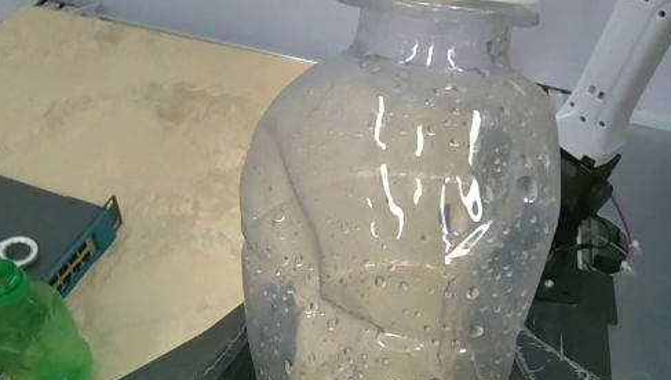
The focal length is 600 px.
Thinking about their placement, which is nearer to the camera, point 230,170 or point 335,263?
point 335,263

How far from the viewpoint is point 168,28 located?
98.2 cm

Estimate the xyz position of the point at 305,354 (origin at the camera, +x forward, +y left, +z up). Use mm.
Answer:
(93, 4, -25)

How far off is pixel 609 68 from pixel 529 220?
47.4 cm

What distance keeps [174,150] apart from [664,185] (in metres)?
0.631

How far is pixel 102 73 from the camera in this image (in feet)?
2.743

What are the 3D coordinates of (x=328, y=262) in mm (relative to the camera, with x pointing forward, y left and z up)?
(89, 1, -11)

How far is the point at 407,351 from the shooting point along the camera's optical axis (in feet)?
0.281

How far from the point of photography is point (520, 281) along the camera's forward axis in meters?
0.090

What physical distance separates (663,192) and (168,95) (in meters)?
0.664

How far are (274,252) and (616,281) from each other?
2.081ft

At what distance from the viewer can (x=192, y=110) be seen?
0.795 metres

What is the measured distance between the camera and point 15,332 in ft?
1.467

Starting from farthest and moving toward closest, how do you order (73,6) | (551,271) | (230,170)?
(73,6) > (230,170) > (551,271)

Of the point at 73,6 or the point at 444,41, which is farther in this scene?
the point at 73,6

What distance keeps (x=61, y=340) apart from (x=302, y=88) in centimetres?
45.5

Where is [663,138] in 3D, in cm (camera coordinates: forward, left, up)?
(81.3, -47.7, 7.6)

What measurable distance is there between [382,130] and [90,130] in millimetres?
738

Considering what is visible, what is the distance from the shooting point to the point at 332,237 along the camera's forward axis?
0.088 m

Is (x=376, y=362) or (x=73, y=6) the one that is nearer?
(x=376, y=362)

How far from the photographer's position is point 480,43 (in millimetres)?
87

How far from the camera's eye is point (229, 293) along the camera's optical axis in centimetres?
60.5

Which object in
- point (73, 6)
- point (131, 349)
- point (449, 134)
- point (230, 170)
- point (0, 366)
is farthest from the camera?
point (73, 6)
